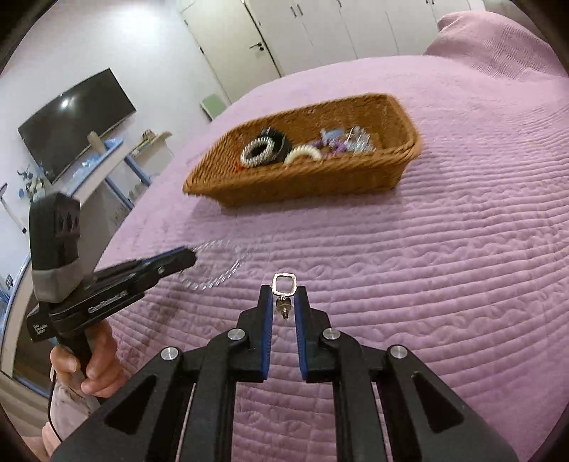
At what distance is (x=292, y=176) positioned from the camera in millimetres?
195

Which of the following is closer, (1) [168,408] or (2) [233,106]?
(1) [168,408]

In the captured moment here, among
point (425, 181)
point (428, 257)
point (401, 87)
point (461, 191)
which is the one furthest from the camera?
point (401, 87)

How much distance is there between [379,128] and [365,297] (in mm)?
248

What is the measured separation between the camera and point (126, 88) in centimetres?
123.3

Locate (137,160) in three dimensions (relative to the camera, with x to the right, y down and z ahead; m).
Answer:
(-1.213, -0.639, 1.445)

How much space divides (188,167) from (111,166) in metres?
0.746

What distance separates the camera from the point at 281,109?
1.841ft

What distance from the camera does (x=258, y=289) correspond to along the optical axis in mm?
196

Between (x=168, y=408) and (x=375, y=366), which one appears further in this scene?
(x=375, y=366)

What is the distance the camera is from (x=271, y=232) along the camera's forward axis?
237mm

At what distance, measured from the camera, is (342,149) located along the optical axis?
24.6 centimetres

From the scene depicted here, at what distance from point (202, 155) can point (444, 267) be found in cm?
57.3

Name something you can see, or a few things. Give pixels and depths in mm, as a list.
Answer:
- basket [302,185]: 224 mm
- purple quilt [444,284]: 131 mm
- small silver earring [284,284]: 131 mm

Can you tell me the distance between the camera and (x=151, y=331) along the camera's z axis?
0.205 m

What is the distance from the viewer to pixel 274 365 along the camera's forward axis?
14.3cm

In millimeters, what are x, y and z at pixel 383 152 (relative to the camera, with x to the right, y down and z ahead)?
(83, -70, 160)

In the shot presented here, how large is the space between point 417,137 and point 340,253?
0.130 m
